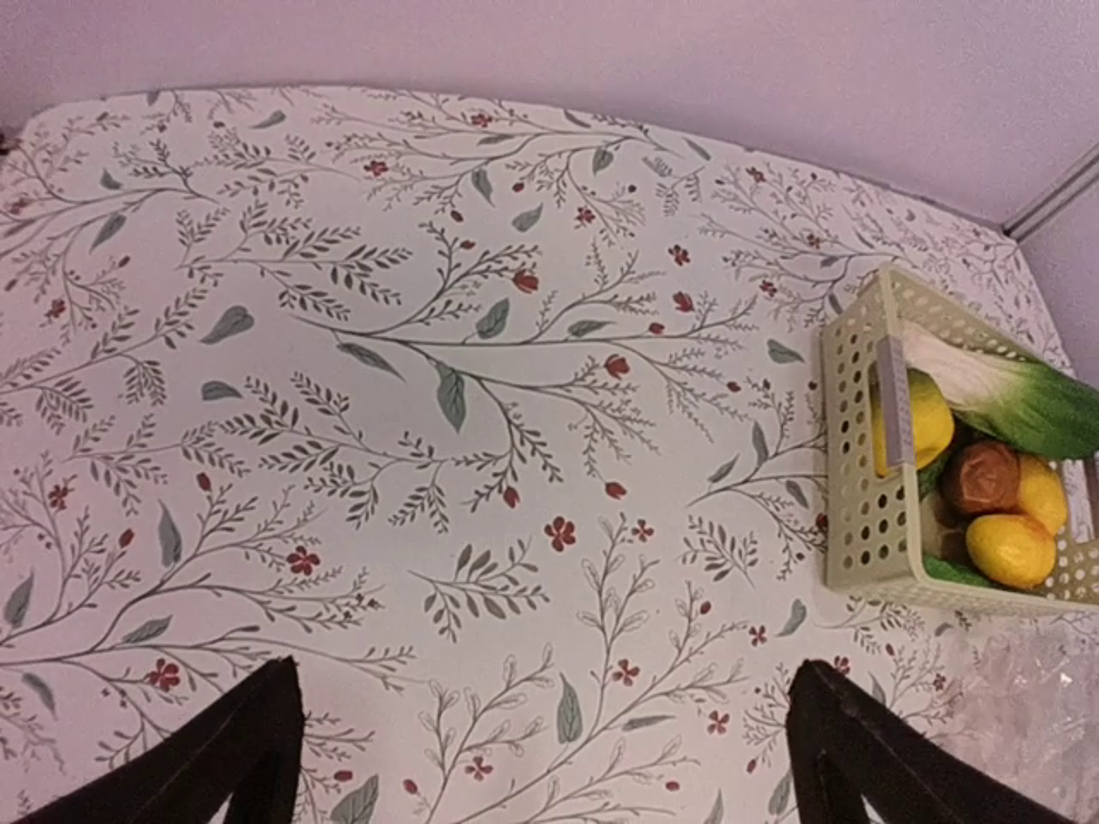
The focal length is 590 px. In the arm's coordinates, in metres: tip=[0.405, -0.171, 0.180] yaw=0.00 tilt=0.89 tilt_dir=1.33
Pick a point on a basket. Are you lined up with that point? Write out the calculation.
Basket: pixel (876, 557)
Where the gripper would land if it went straight down: (438, 665)
Gap right in the picture ≈ 0.225 m
Gap up in the picture ≈ 0.045 m
Picture right, in the arm's axes = (cos(yaw), sin(yaw)) = (cos(0.00), sin(0.00)) = (1.000, 0.000)
Picture up, in the arm's axes = (-sin(yaw), cos(yaw)) = (0.000, 1.000)
Move = gap right × picture right + gap up × picture up = 0.225 × (1.000, 0.000) + 0.045 × (0.000, 1.000) = (0.225, 0.045) m
New position = tip + move = (0.405, -0.171) + (0.225, 0.045) = (0.630, -0.126) m
Distance to move = √(0.225² + 0.045²) = 0.229 m
Lined up (within 0.02 m)? 0.229 ≥ 0.02, so no
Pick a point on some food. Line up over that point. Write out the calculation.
Food: pixel (983, 472)
Where the gripper would land if it went straight down: (438, 665)
Gap right in the picture ≈ 0.356 m
Gap up in the picture ≈ 0.097 m
Picture right, in the arm's axes = (cos(yaw), sin(yaw)) = (cos(0.00), sin(0.00)) = (1.000, 0.000)
Picture up, in the arm's axes = (-sin(yaw), cos(yaw)) = (0.000, 1.000)
Move = gap right × picture right + gap up × picture up = 0.356 × (1.000, 0.000) + 0.097 × (0.000, 1.000) = (0.356, 0.097) m
New position = tip + move = (0.405, -0.171) + (0.356, 0.097) = (0.761, -0.074) m
Distance to move = √(0.356² + 0.097²) = 0.369 m
Lined up to begin with (within 0.02 m)? 0.369 ≥ 0.02, so no
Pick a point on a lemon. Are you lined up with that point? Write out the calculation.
Lemon: pixel (1013, 548)
Where the gripper would land if it went straight down: (438, 665)
Gap right in the picture ≈ 0.369 m
Gap up in the picture ≈ 0.040 m
Picture right, in the arm's axes = (cos(yaw), sin(yaw)) = (cos(0.00), sin(0.00)) = (1.000, 0.000)
Picture up, in the arm's axes = (-sin(yaw), cos(yaw)) = (0.000, 1.000)
Move = gap right × picture right + gap up × picture up = 0.369 × (1.000, 0.000) + 0.040 × (0.000, 1.000) = (0.369, 0.040) m
New position = tip + move = (0.405, -0.171) + (0.369, 0.040) = (0.774, -0.131) m
Distance to move = √(0.369² + 0.040²) = 0.371 m
Lined up (within 0.02 m)? 0.371 ≥ 0.02, so no
